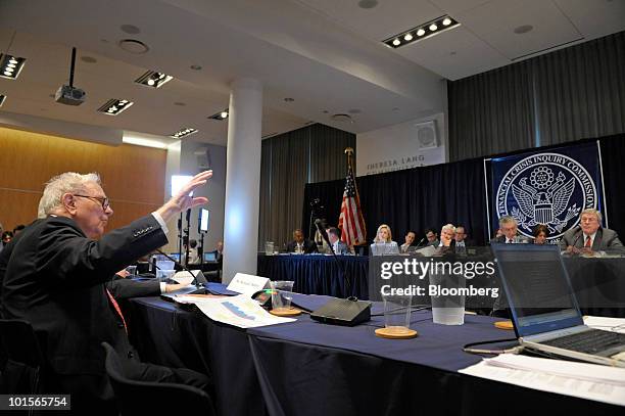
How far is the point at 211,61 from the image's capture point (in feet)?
16.0

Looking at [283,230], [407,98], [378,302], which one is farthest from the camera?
[283,230]

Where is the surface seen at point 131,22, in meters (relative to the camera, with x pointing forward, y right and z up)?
(4.04, -1.83, 1.86)

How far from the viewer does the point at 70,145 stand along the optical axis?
31.8 feet

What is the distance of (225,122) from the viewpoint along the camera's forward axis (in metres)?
8.40

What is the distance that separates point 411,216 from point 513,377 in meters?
6.43

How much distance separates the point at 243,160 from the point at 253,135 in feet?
1.20

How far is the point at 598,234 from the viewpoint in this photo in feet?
12.6

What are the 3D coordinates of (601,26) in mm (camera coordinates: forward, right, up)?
(4656, 3355, 2114)

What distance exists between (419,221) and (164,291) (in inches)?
217

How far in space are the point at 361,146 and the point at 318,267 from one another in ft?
11.1

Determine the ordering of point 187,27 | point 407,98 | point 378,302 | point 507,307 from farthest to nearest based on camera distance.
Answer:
point 407,98 → point 187,27 → point 378,302 → point 507,307

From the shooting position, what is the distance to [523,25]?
460cm

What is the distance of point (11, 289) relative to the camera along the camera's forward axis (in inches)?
50.1

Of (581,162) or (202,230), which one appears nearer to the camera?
(581,162)

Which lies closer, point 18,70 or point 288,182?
point 18,70

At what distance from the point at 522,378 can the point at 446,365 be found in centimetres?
12

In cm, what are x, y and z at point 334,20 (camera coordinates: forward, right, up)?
(471, 26, 220)

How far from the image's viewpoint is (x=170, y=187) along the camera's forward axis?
1056 centimetres

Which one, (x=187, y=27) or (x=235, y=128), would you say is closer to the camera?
(x=187, y=27)

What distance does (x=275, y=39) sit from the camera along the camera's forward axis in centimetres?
450

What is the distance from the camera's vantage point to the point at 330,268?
15.8 feet

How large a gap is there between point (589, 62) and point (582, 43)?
269 mm
